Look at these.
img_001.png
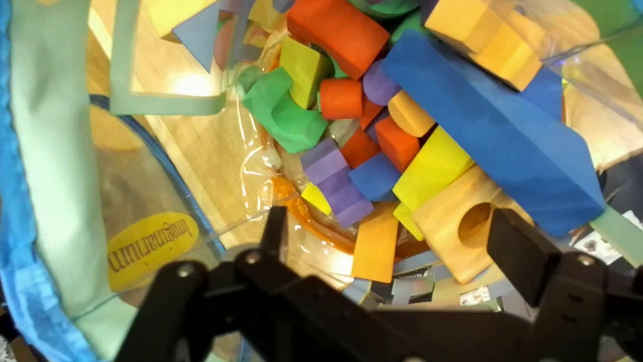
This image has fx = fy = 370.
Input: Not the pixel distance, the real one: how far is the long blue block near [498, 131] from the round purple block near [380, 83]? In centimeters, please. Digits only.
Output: 9.9
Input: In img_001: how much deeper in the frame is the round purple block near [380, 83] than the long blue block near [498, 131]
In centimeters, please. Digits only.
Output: 5.8
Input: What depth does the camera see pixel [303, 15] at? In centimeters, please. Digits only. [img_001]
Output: 28.4
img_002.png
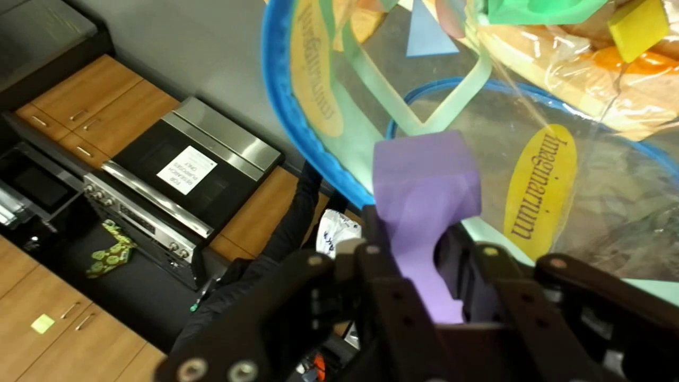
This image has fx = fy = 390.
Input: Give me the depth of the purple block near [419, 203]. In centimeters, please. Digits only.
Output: 15.0
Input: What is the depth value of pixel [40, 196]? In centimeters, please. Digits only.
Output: 226.6
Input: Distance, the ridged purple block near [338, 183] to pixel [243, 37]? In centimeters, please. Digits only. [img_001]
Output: 15.2
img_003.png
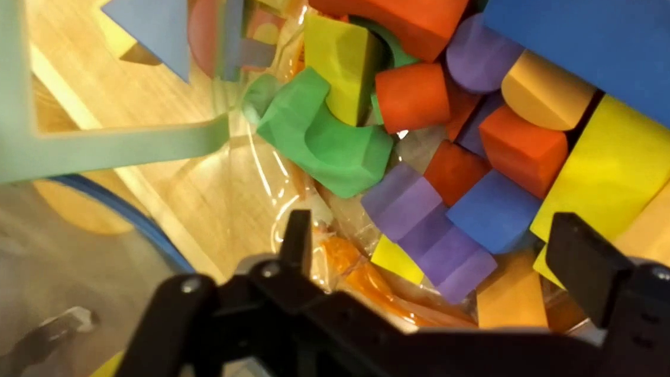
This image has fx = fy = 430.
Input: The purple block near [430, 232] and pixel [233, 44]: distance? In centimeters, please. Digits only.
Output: 14.8
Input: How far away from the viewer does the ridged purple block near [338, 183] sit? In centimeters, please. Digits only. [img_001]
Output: 34.8
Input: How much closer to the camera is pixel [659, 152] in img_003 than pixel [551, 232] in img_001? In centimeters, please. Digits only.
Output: 7.2
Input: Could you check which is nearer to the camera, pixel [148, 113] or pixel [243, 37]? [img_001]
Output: pixel [148, 113]
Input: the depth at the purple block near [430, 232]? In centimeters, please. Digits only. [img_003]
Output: 25.1
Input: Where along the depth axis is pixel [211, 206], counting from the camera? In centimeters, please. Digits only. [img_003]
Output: 34.5
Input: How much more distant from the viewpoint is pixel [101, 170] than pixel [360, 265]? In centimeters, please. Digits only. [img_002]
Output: 205.2
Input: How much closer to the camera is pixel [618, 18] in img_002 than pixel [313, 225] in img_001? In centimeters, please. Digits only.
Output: 10.3
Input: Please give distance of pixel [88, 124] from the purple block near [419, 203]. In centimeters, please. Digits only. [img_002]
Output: 278.3
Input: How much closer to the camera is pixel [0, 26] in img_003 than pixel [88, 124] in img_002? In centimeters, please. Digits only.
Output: 227.1
